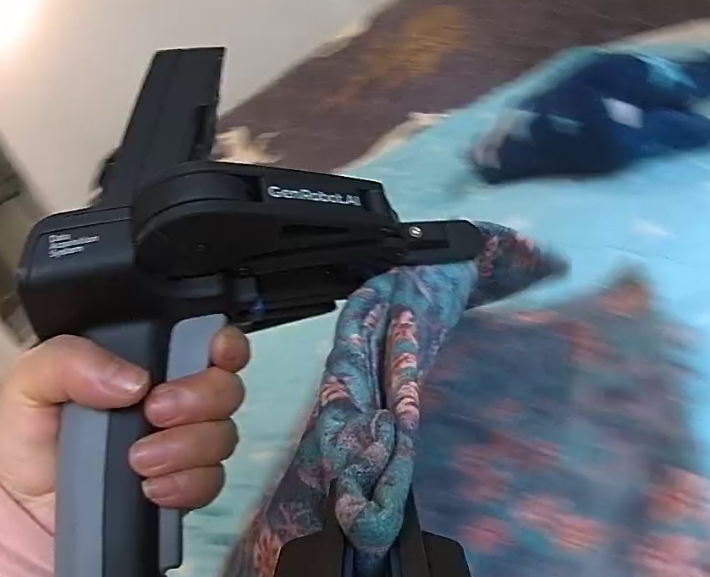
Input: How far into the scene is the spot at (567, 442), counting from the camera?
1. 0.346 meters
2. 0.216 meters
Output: 2
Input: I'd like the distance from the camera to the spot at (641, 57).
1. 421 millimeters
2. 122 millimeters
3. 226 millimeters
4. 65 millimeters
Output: 1
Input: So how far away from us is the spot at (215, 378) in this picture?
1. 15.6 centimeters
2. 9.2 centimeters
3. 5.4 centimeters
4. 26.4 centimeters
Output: 1
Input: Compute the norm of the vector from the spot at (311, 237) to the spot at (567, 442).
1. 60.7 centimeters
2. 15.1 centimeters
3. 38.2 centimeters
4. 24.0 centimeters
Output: 2
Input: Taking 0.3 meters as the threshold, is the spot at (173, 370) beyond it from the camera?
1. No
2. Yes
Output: 1
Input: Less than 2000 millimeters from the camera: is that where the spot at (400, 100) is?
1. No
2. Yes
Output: 2
